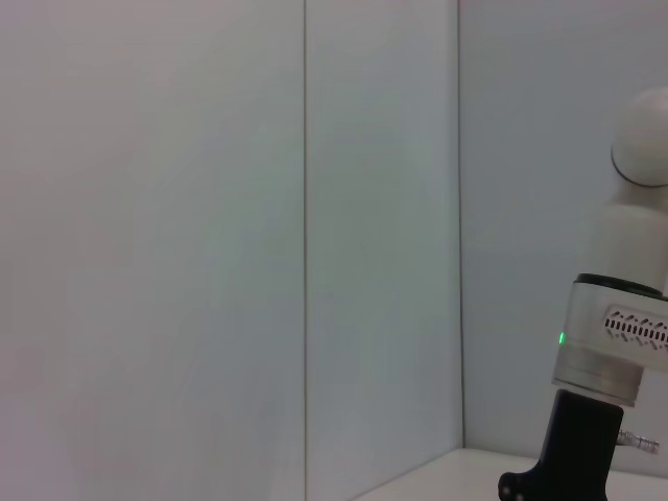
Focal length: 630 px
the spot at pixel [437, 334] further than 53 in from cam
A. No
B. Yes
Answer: A
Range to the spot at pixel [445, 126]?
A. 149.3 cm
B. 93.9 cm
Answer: B
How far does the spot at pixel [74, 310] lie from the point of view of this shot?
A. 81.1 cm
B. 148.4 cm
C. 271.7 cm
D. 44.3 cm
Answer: D
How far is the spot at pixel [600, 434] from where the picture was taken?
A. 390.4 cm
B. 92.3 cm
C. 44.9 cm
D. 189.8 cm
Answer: C
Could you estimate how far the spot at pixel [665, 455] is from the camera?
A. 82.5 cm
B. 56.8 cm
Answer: A
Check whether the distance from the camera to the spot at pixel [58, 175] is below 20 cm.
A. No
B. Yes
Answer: A
